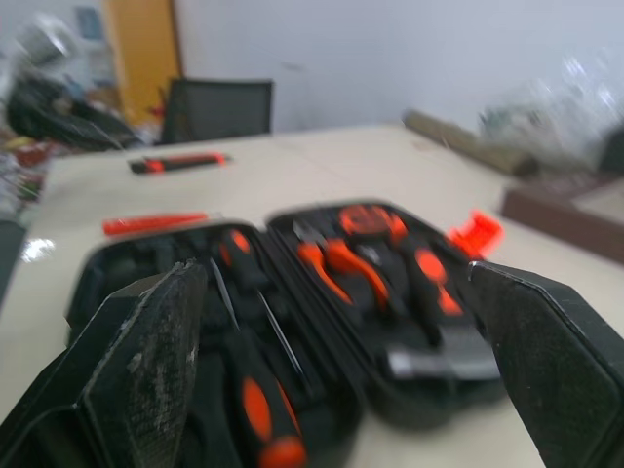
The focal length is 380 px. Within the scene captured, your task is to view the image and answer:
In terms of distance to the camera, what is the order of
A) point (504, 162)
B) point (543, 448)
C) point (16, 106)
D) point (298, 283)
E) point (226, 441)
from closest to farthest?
point (543, 448)
point (226, 441)
point (298, 283)
point (16, 106)
point (504, 162)

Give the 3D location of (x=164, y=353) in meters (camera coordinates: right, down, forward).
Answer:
(-0.026, 0.022, 0.069)

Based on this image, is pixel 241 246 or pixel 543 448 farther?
pixel 241 246

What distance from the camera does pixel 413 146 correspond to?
2.360 feet

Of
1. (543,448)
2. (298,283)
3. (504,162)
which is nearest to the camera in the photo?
(543,448)

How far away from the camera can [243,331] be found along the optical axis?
9.42 inches

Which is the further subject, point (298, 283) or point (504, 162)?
point (504, 162)

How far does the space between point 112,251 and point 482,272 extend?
0.987 ft

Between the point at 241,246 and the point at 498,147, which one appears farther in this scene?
the point at 498,147

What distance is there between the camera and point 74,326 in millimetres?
235

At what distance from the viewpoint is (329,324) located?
9.50 inches

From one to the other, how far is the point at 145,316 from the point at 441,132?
2.461 ft

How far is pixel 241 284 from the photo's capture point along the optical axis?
28.0 centimetres

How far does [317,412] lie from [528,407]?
143 mm

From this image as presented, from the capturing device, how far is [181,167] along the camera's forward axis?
59.0 centimetres

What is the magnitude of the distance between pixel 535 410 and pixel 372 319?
18.7 cm

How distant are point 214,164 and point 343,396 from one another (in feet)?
1.623

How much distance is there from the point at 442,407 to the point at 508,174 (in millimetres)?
480

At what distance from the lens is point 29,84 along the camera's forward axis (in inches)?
14.34

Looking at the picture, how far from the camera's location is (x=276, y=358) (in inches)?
8.94

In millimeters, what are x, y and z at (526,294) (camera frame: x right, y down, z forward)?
(43, 12, 74)

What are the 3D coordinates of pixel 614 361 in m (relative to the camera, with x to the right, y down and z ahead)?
(0.046, 0.019, 0.056)

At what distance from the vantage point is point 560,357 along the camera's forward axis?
0.212ft
